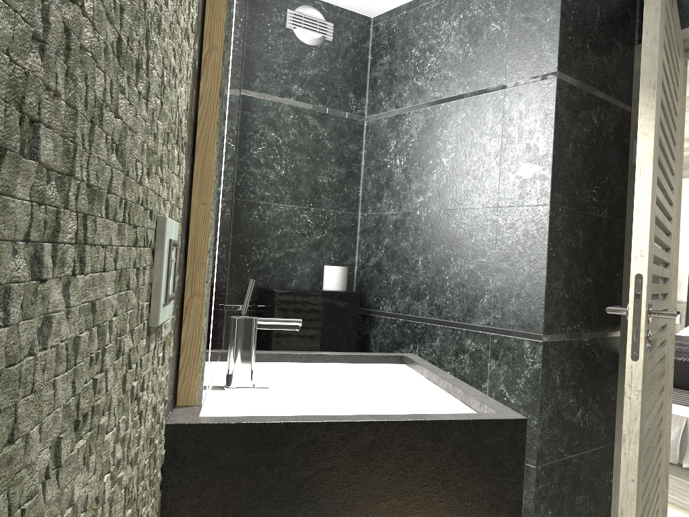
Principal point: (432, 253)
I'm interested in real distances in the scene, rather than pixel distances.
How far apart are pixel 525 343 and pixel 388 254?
103 centimetres

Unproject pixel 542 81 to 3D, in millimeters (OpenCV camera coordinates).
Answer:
(480, -750, 2561)

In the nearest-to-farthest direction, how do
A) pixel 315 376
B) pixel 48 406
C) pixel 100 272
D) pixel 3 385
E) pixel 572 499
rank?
pixel 3 385 → pixel 48 406 → pixel 100 272 → pixel 315 376 → pixel 572 499

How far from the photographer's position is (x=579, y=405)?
268cm

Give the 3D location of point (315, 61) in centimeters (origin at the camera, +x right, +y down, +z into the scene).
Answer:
(-65, -108, 329)

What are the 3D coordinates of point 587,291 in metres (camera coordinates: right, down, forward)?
(0.71, 0.17, 2.71)

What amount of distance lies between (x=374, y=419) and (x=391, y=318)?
7.16 ft

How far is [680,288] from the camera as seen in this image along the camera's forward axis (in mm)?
7376

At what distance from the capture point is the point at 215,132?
104 centimetres

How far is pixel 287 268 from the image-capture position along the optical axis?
321 centimetres

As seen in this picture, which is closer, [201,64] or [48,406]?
[48,406]

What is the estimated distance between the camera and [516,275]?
8.51 feet

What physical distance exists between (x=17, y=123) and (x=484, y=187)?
8.33 feet

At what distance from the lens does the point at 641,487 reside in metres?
1.90

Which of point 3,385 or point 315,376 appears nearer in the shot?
point 3,385

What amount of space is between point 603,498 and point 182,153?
2659 mm

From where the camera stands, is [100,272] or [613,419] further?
[613,419]

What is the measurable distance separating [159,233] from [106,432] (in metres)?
0.25

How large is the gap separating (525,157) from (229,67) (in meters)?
1.67

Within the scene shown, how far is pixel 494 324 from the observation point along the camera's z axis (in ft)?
8.75

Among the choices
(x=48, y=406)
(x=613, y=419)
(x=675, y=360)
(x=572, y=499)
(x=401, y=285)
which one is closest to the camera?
(x=48, y=406)

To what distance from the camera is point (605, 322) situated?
2820mm

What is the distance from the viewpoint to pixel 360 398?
175 cm
